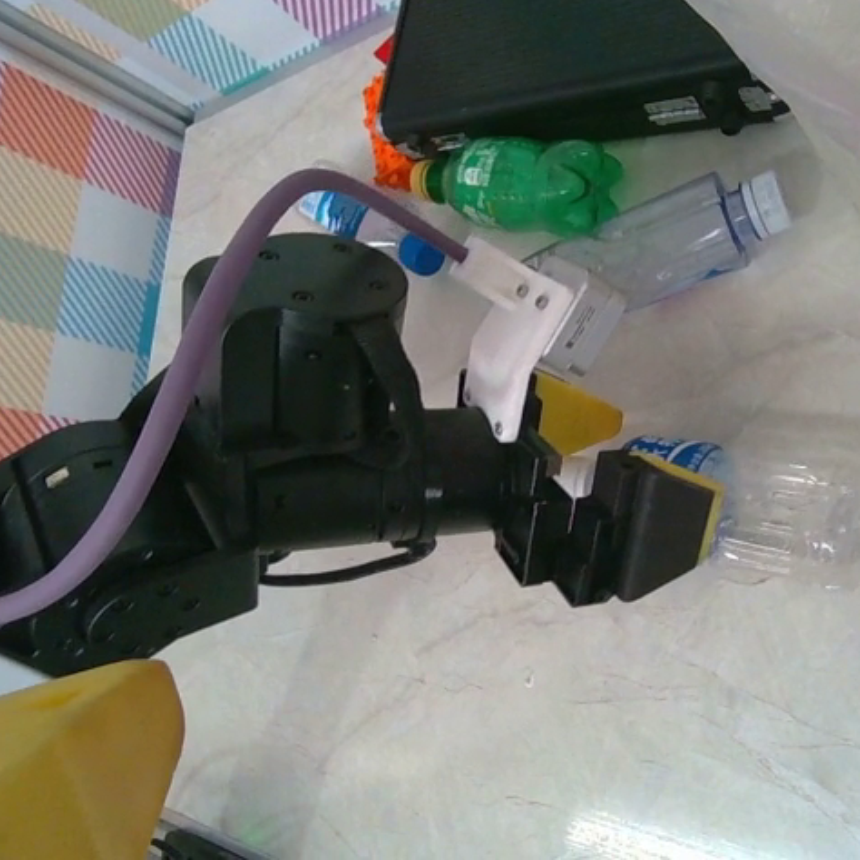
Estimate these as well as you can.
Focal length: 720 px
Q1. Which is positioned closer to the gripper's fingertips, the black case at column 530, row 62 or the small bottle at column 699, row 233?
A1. the small bottle

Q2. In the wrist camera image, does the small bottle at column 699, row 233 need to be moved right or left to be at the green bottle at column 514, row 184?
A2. left

